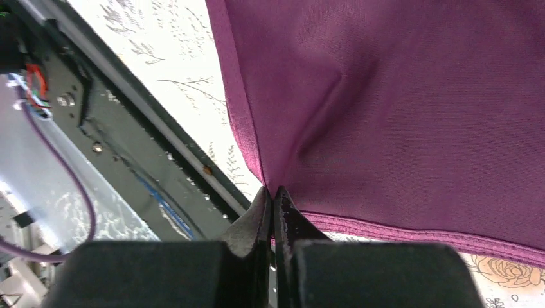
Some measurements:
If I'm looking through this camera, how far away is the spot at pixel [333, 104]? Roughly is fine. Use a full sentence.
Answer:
Along the camera's viewing axis, the spot at pixel [333, 104] is 14 centimetres out.
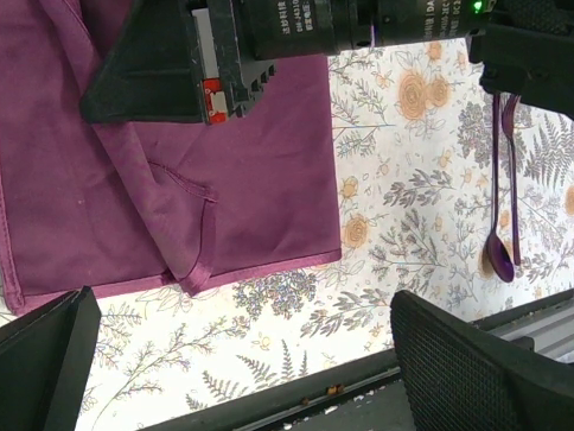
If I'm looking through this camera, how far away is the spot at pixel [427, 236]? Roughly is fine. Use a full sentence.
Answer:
Along the camera's viewing axis, the spot at pixel [427, 236] is 51 centimetres out.
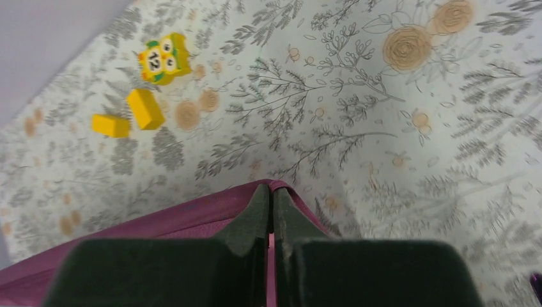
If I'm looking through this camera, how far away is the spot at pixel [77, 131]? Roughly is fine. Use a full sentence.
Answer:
Along the camera's viewing axis, the spot at pixel [77, 131] is 46 centimetres out.
